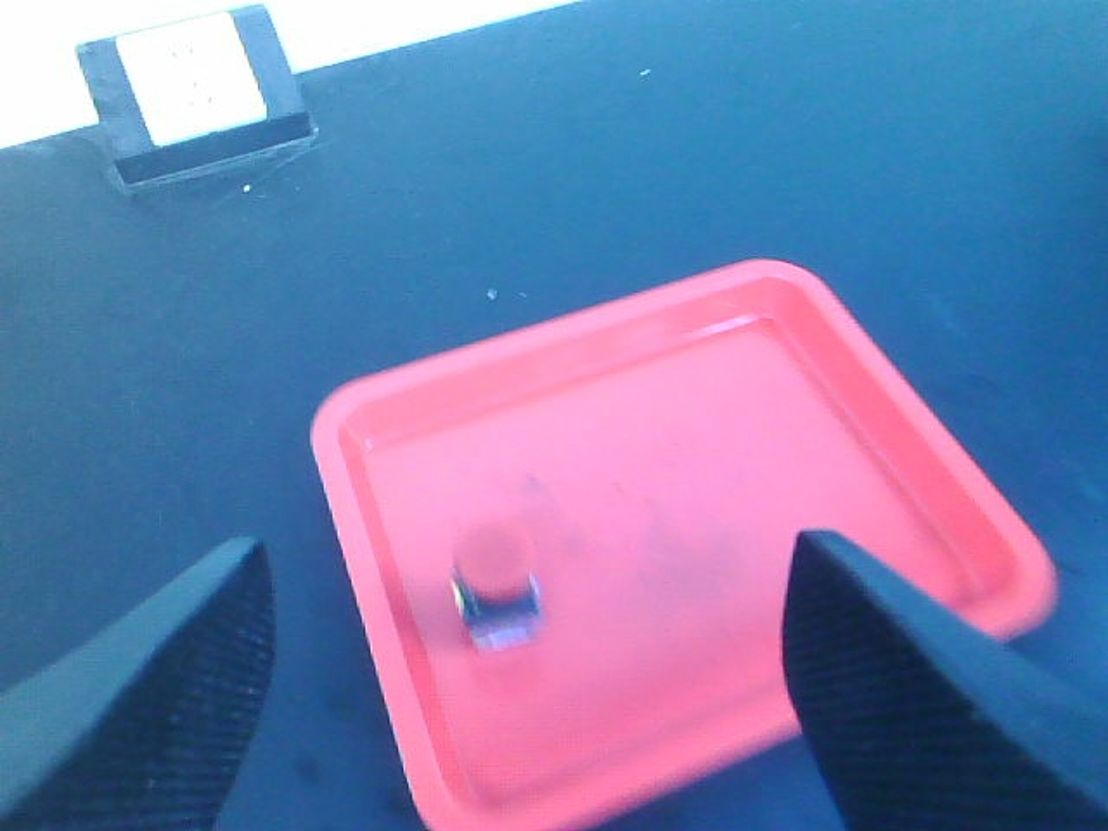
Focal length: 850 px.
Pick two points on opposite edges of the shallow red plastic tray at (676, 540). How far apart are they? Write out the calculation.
Physical size ≈ 33.0 cm
Endpoints: (367, 635), (965, 452)
Apparent size = √((965 − 367)² + (635 − 452)²) = 625 px
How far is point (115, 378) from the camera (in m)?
0.545
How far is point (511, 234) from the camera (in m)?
0.623
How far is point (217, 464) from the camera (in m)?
0.505
